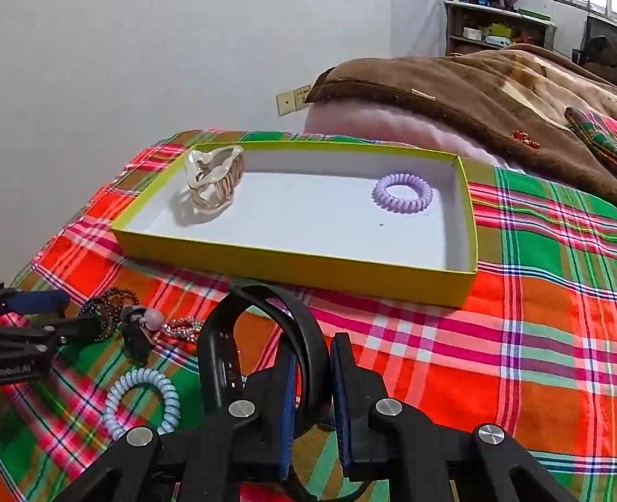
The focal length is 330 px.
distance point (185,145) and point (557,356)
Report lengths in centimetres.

47.1

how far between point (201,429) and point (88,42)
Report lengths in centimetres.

100.0

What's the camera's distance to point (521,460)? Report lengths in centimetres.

5.2

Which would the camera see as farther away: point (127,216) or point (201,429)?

point (127,216)

